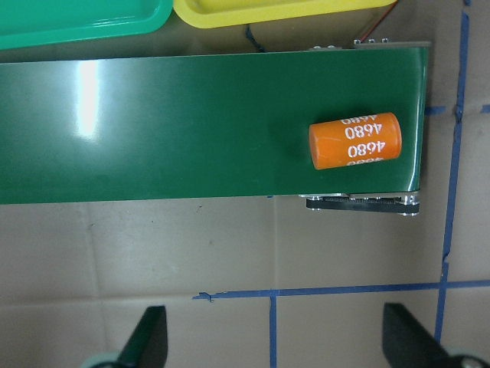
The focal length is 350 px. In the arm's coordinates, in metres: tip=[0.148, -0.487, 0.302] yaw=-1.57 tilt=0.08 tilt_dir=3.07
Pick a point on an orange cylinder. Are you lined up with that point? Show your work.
Orange cylinder: pixel (370, 138)
Where the gripper would land: (257, 189)
Gap right in the image ≈ 0.111 m
Gap up in the image ≈ 0.069 m
Image right, in the arm's axes = (cos(yaw), sin(yaw)) = (cos(-1.57), sin(-1.57)) = (0.001, -1.000)
Image up, in the arm's axes = (-sin(yaw), cos(yaw)) = (1.000, 0.001)
Move = gap right × image right + gap up × image up = 0.111 × (0.001, -1.000) + 0.069 × (1.000, 0.001) = (0.069, -0.111) m
Goal = tip + move = (0.148, -0.487) + (0.069, -0.111) = (0.217, -0.598) m
Distance to move = √(0.069² + (-0.111)²) = 0.131 m
Lined up (within 0.02 m)? 0.131 ≥ 0.02, so no
